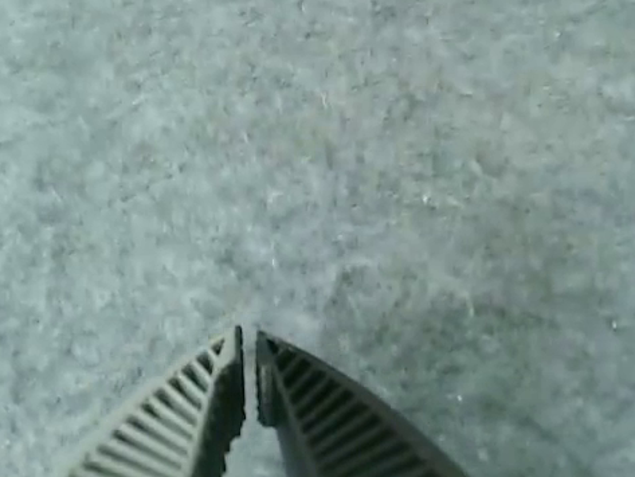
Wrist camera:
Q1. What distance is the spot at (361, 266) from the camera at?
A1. Roughly 189mm.

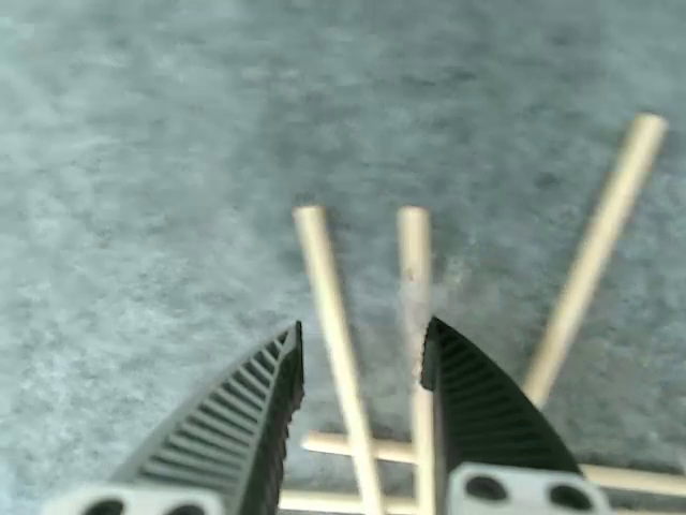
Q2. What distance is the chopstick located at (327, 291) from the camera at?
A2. Roughly 138mm.

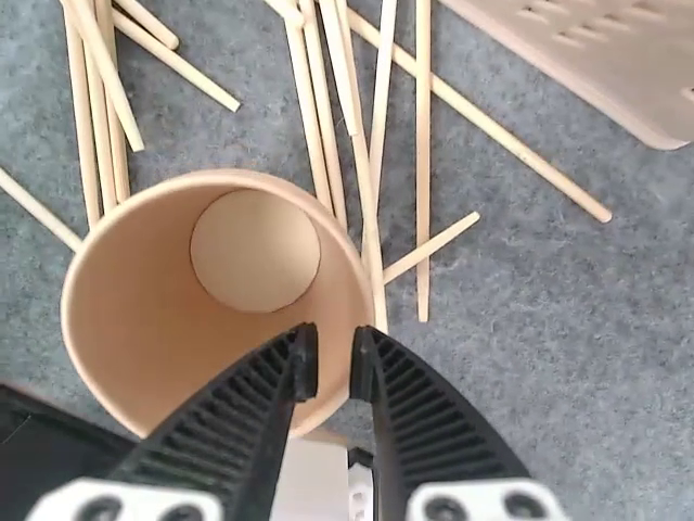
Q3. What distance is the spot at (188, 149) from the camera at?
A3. Roughly 211mm.

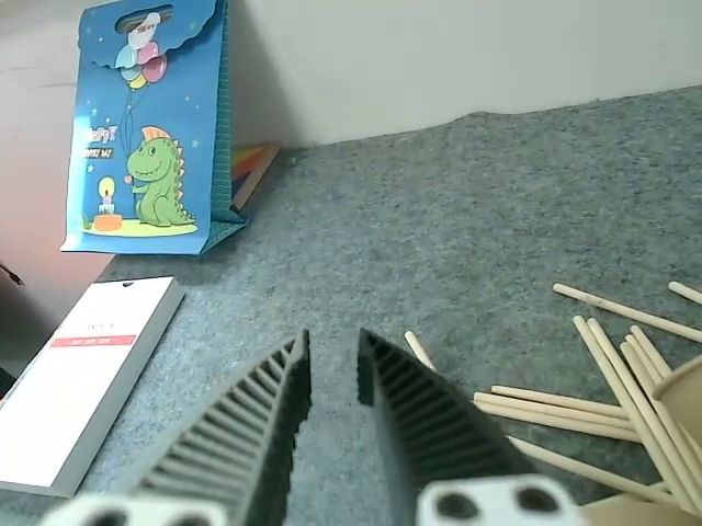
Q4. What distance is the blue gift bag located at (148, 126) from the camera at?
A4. Roughly 486mm.

